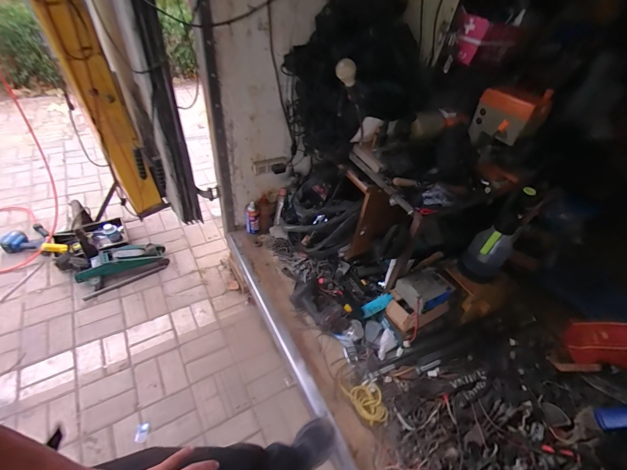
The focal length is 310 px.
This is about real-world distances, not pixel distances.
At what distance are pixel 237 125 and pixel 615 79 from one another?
2.042m

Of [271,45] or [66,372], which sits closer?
[271,45]

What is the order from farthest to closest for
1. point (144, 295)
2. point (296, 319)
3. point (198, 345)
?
1. point (144, 295)
2. point (198, 345)
3. point (296, 319)

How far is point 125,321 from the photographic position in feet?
4.742

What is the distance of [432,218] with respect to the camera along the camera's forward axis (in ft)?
4.085

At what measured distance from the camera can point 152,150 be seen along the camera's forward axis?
4.327 ft

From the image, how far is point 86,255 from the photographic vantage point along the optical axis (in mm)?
1521

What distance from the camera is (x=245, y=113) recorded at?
3.782 ft

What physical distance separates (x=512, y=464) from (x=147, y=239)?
6.388 feet

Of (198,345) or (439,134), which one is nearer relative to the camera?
(439,134)

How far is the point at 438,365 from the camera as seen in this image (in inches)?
43.14

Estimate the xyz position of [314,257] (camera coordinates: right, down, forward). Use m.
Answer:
(0.005, 0.100, 1.377)

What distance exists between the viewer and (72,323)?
141.7 cm

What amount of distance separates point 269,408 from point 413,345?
0.622m

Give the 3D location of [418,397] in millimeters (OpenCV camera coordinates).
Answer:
(348, 539, 1023)

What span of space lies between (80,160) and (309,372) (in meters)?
2.199

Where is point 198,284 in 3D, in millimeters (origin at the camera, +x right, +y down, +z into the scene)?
(-614, 263, 1639)

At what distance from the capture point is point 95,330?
1.404 meters

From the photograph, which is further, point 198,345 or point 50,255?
point 50,255

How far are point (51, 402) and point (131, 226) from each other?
98.8cm

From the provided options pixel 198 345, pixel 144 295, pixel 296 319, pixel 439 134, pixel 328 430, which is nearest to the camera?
pixel 328 430

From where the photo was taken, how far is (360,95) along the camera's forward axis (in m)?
0.962

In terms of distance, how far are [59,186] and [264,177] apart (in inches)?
61.78
